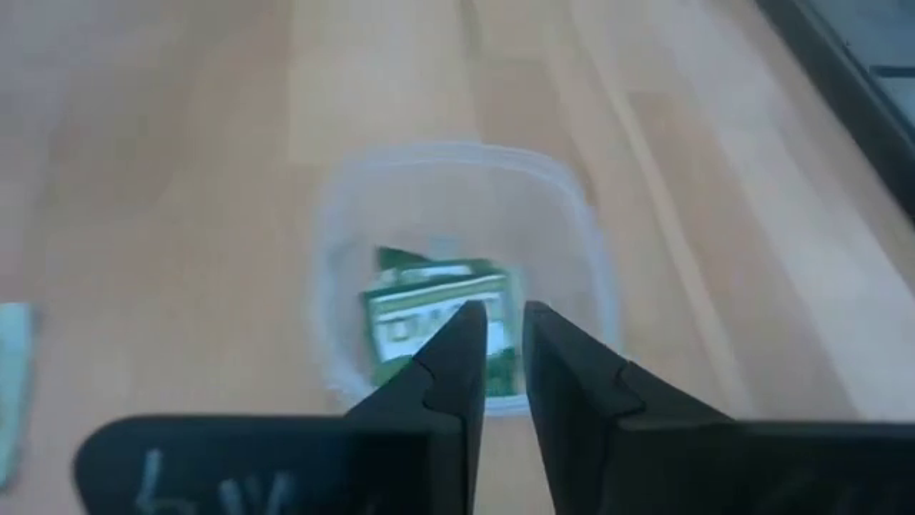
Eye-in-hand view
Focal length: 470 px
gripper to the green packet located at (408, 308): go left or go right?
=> left
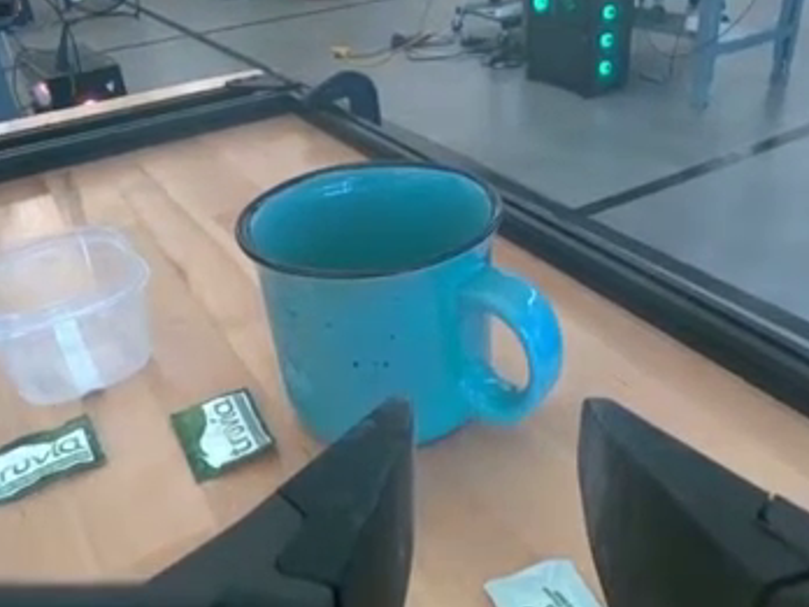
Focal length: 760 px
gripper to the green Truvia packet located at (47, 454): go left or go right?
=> left
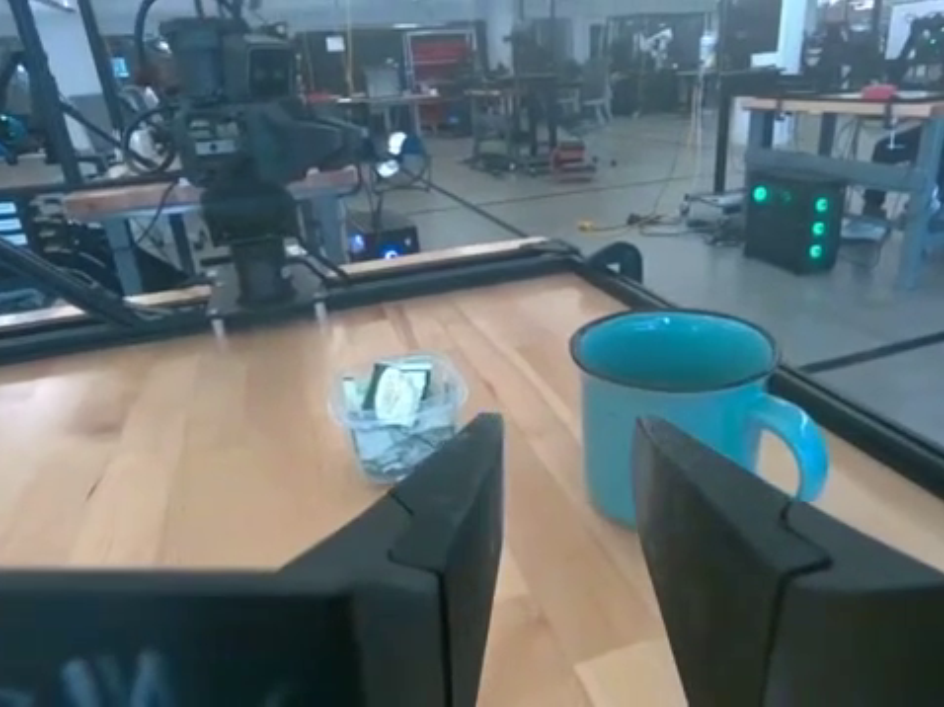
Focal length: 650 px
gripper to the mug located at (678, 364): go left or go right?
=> right
